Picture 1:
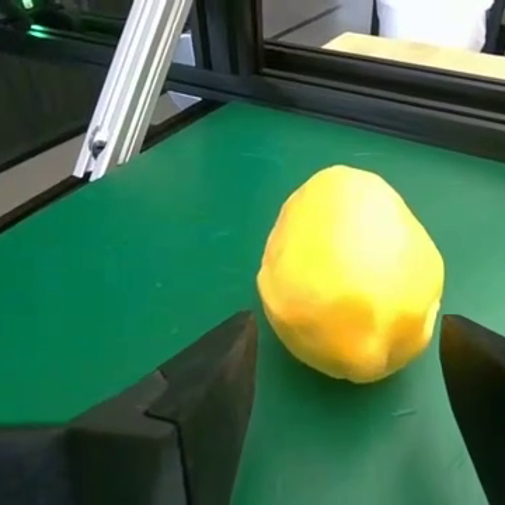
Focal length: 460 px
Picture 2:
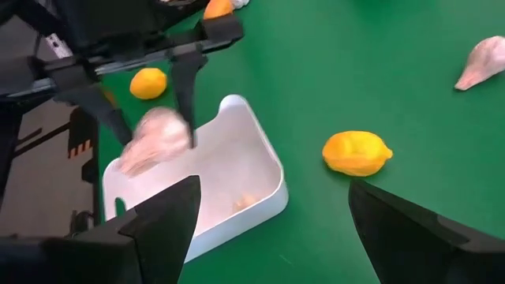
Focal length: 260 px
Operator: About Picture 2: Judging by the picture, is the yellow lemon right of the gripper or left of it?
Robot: right
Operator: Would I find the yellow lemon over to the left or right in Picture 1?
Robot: right
